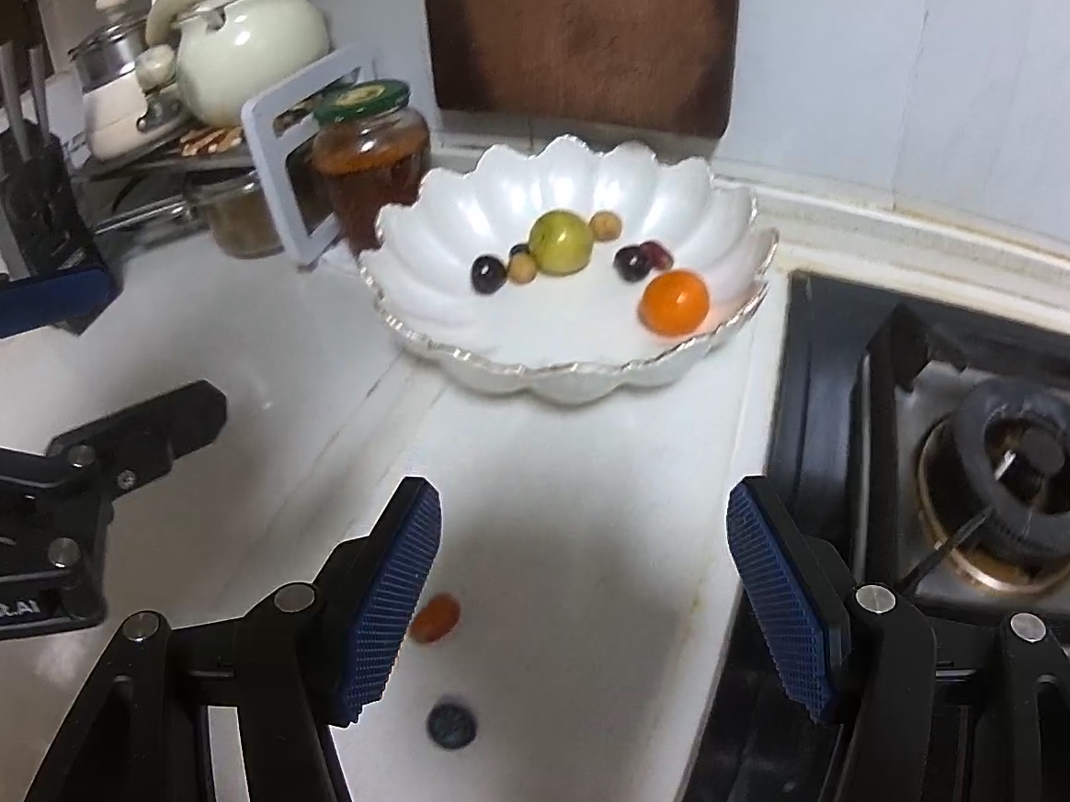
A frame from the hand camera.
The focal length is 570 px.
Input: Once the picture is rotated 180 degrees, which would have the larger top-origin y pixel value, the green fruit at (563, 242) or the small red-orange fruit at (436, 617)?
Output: the green fruit
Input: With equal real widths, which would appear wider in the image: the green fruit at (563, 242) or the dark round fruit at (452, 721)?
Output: the dark round fruit
